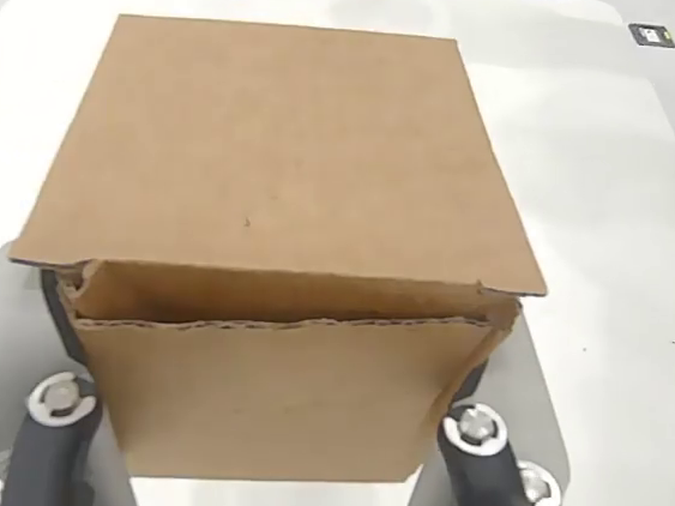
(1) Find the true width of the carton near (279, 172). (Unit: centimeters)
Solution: ~8.2 cm.
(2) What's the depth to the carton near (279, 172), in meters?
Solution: ~0.101 m.
